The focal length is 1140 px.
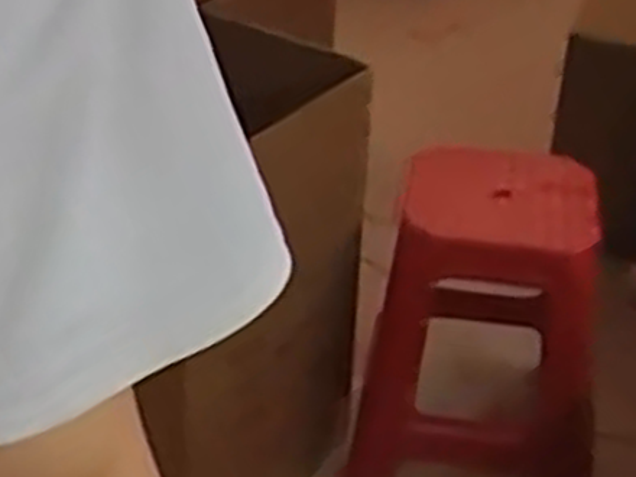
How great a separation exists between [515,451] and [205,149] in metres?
1.579

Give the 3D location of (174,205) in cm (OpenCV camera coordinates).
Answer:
(-4.0, -0.9, 31.9)

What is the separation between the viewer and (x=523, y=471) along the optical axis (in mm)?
1811

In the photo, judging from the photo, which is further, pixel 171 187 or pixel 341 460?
pixel 341 460

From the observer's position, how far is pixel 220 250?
1.081ft

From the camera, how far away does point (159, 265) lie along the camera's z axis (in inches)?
12.53

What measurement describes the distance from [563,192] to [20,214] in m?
1.565

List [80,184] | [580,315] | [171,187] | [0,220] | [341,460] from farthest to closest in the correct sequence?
[341,460]
[580,315]
[171,187]
[80,184]
[0,220]

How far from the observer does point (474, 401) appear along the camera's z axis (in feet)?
6.975

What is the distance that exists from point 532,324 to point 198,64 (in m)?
1.779

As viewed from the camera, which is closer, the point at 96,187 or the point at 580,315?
the point at 96,187

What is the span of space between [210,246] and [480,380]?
5.988 ft

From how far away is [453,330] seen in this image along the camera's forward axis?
2183 millimetres

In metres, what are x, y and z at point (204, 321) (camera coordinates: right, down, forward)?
(-0.032, 0.023, 0.326)

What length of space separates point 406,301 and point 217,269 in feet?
4.802

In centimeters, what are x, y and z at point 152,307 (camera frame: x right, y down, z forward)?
(-4.5, 1.9, 31.5)

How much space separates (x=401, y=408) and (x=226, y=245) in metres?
1.514

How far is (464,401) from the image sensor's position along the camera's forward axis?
84.20 inches

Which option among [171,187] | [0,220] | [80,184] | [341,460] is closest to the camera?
[0,220]

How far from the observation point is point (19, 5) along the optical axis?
0.239 metres

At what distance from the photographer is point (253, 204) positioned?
343 millimetres

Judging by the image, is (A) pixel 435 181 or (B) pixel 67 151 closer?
(B) pixel 67 151

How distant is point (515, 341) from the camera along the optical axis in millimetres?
2085
